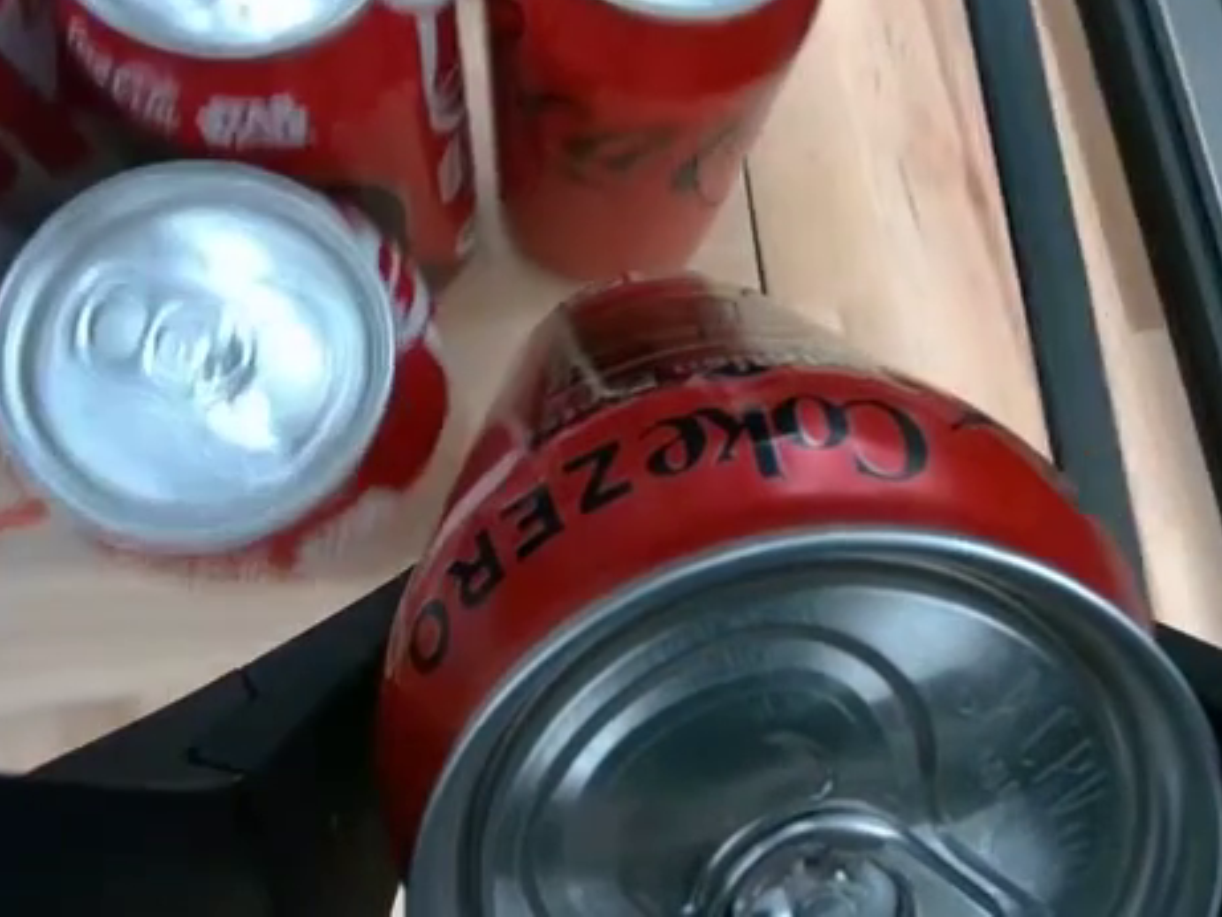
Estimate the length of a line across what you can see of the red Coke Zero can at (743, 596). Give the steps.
Physical size ~ 6.0 cm
Opposite edges: (404, 596), (1141, 596)
Size in pixels = 1141 - 404 = 737 px
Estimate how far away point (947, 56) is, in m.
0.343
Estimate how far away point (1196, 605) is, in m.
0.323
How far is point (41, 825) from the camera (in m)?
0.042
